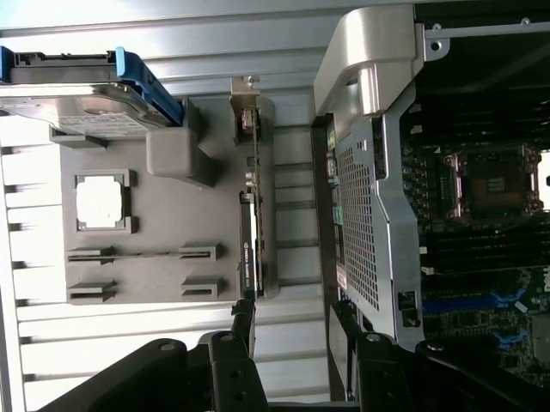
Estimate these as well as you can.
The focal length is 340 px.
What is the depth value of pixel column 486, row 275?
Approx. 337 mm
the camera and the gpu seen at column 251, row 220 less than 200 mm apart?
No
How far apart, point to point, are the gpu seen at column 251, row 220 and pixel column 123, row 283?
Approx. 170 mm
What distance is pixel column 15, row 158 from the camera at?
Approx. 350 mm
